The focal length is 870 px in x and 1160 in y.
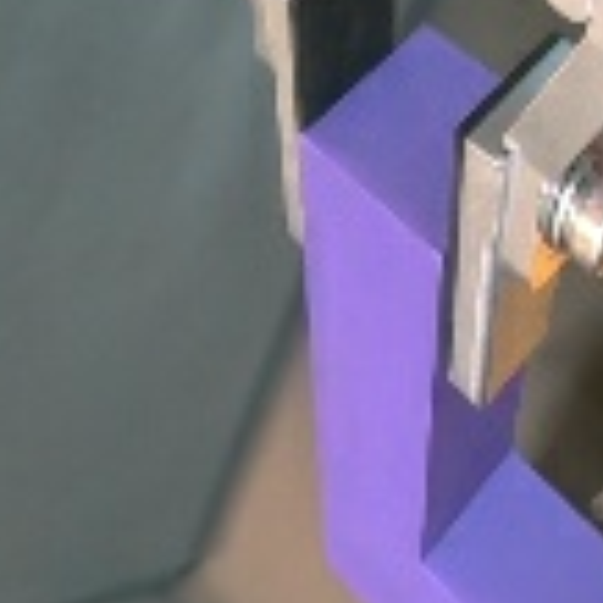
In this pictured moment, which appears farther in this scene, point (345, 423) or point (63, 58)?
point (63, 58)

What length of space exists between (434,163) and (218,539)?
1.348 ft

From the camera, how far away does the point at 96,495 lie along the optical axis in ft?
1.635

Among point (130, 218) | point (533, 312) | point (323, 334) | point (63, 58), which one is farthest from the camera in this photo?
point (130, 218)

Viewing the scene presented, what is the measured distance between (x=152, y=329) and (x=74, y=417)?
0.056 meters

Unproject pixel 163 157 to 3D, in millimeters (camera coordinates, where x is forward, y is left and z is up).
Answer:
(426, 65, 50)

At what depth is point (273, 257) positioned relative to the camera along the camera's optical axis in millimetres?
482

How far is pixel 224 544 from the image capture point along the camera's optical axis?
51.8 cm

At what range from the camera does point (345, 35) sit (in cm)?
14.2

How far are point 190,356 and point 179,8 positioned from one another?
0.147 meters

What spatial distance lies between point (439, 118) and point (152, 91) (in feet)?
0.930

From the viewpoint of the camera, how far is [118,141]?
40.9 centimetres

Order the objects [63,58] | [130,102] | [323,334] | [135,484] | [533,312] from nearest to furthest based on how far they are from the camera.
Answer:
[533,312] < [323,334] < [63,58] < [130,102] < [135,484]

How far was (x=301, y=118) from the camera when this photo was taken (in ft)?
0.467

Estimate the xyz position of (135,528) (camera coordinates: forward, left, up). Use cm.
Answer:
(51.0, 9.7, -10.1)

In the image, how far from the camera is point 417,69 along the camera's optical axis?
0.487ft

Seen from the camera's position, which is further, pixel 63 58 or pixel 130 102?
pixel 130 102

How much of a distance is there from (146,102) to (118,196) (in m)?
0.037

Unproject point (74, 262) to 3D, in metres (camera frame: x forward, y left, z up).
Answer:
(0.426, 0.107, 0.013)

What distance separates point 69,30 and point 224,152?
95mm

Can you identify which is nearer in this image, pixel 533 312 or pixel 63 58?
pixel 533 312

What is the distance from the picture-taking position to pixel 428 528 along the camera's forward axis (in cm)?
16.6

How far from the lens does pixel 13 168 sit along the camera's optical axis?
1.280ft
